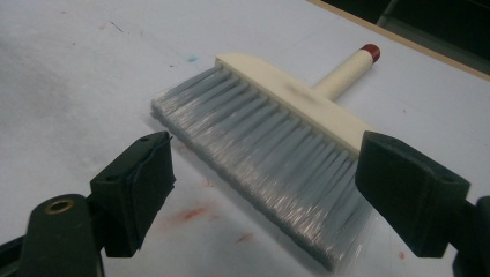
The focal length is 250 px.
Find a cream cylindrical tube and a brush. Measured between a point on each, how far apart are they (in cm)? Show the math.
Cream cylindrical tube: at (339, 80), depth ~ 22.2 cm
Brush: at (264, 126), depth ~ 16.9 cm
Offset across the image ~ 8.3 cm
Depth offset = 22.2 - 16.9 = 5.3 cm
Distance = sqrt(offset across the image**2 + depth offset**2) = sqrt(8.3**2 + 5.3**2) = 9.8 cm
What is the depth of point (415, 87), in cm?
27.8
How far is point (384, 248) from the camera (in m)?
0.15
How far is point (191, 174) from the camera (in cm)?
15.3
